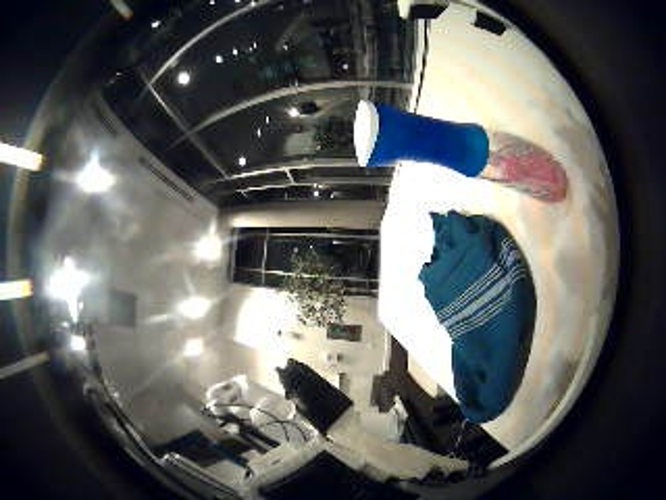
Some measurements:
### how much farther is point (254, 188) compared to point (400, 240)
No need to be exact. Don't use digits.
Two hundred fifteen centimetres

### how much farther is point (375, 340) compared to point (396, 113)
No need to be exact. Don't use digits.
Two hundred eighty-three centimetres

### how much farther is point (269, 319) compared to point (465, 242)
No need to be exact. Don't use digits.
Three hundred five centimetres

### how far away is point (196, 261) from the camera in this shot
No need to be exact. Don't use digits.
Two hundred eighty-six centimetres

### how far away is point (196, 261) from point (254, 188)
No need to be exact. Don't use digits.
Two hundred eleven centimetres

